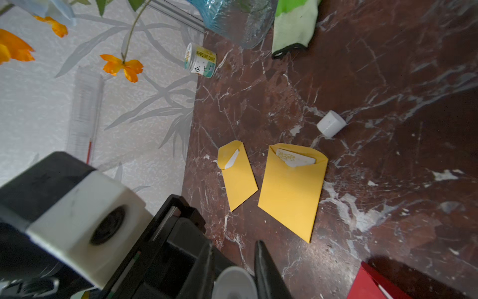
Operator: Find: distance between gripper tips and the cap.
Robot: 176 millimeters.
